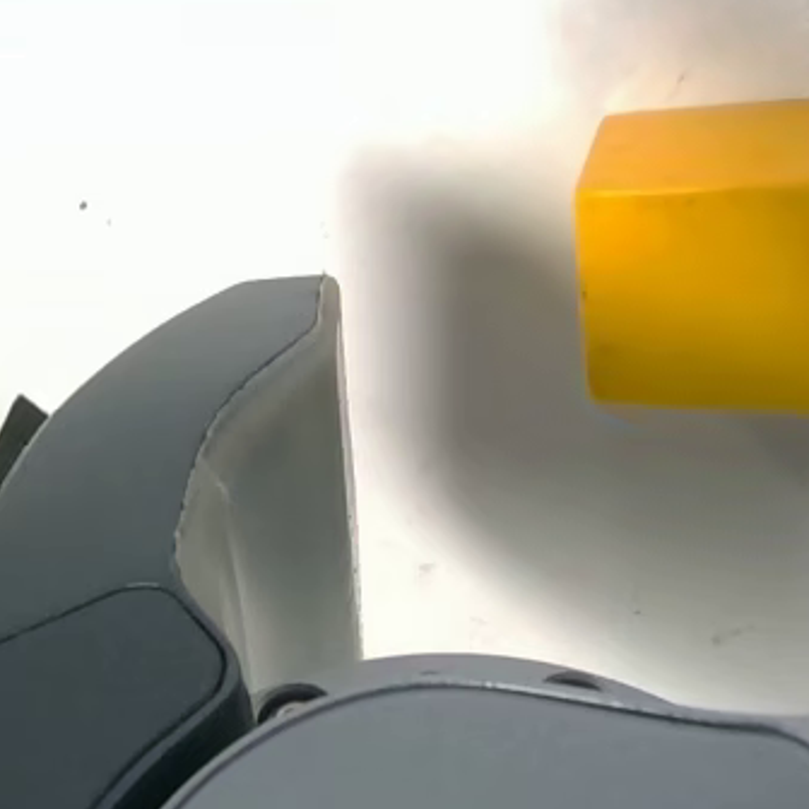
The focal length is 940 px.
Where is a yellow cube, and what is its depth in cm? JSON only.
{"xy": [716, 249], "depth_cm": 14.3}
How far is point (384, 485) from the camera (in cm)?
24.5
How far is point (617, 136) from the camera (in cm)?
16.6
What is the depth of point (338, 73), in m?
0.192
